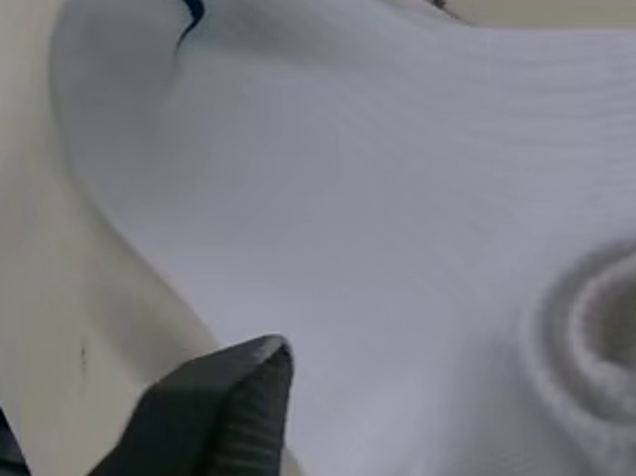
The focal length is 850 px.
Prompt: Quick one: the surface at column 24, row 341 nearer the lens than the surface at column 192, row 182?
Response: No.

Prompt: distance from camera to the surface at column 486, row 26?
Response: Roughly 13.9 cm.

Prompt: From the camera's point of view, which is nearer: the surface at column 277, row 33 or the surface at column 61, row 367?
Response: The surface at column 277, row 33.

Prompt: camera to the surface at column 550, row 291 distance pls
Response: Roughly 9.1 cm.

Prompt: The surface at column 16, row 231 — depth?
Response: Roughly 33.6 cm.

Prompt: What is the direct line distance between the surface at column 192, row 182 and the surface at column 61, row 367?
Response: Roughly 9.2 cm.

